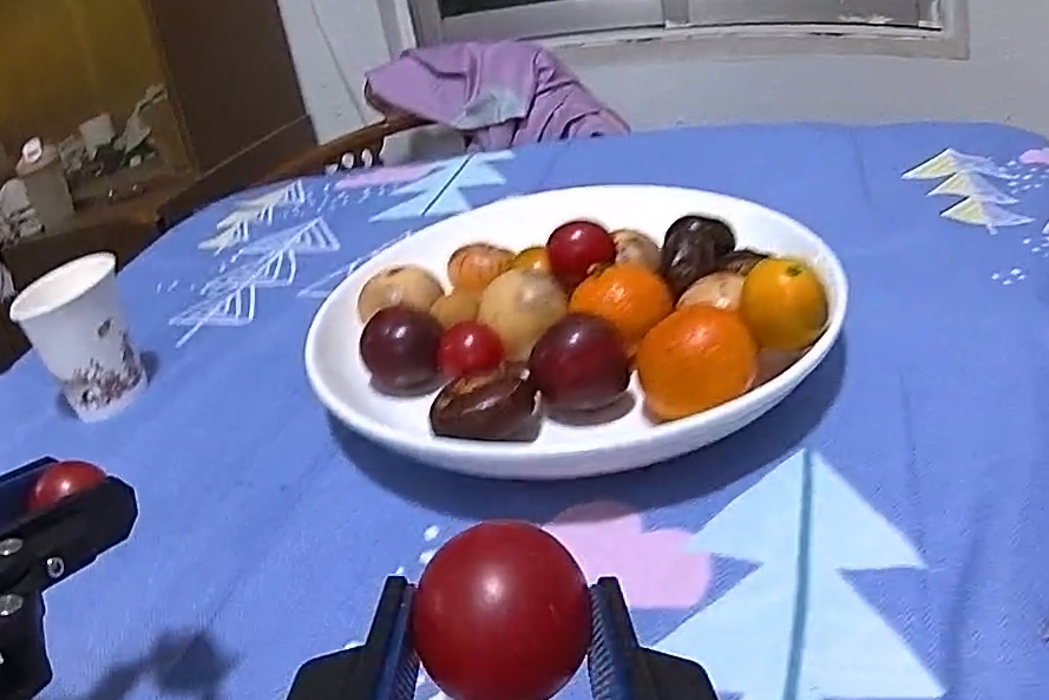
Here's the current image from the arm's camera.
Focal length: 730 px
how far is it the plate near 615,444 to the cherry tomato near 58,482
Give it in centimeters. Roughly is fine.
~17 centimeters

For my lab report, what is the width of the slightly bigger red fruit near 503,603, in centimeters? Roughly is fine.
~3 centimeters

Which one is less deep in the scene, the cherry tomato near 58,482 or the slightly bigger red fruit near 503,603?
The slightly bigger red fruit

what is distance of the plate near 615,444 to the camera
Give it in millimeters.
~235 millimeters

